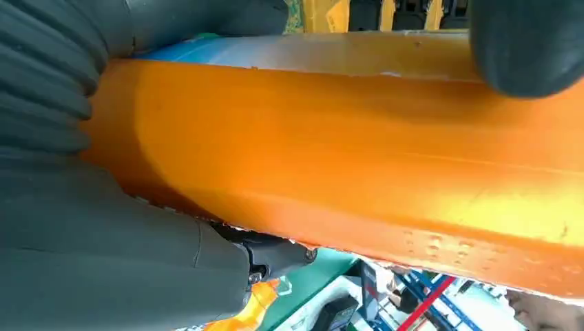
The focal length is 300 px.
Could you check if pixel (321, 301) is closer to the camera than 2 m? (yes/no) yes
